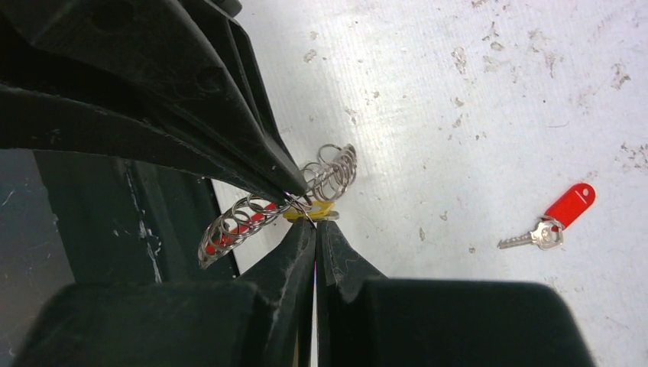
How far does the bare silver key @ (543, 237) lie from the point of view of this shot?
A) 44.8 cm
B) 27.6 cm

B) 27.6 cm

Check whether the width of the red-tagged key @ (575, 202) is under 5 cm.
A) Yes
B) No

A) Yes

What would a ruler say the red-tagged key @ (575, 202) is, lengthwise?
A) 4.0 cm
B) 2.6 cm

A) 4.0 cm

Tell me the distance between the red-tagged key @ (575, 202) and the bare silver key @ (543, 237).
A) 2.0 cm
B) 14.7 cm
C) 3.9 cm
D) 7.5 cm

C) 3.9 cm

